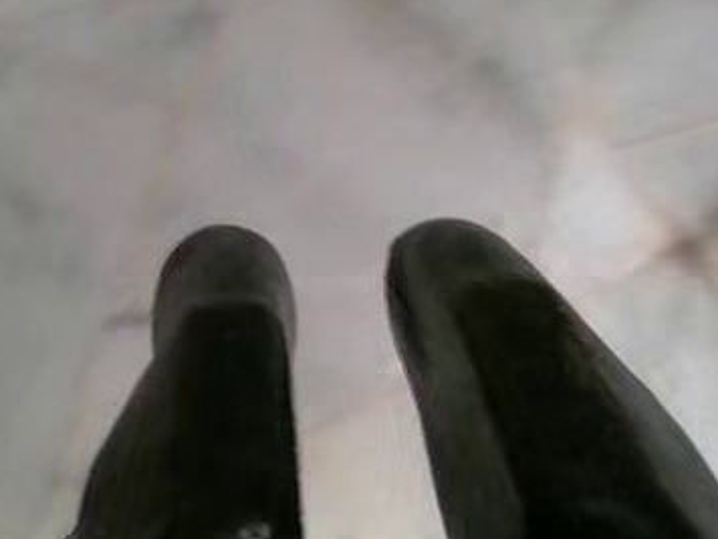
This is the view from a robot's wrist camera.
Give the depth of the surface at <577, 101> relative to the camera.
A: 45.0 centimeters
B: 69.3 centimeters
B
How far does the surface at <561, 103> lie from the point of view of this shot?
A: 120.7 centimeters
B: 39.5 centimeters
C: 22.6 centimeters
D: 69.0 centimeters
D
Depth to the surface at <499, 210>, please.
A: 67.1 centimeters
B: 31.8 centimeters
A
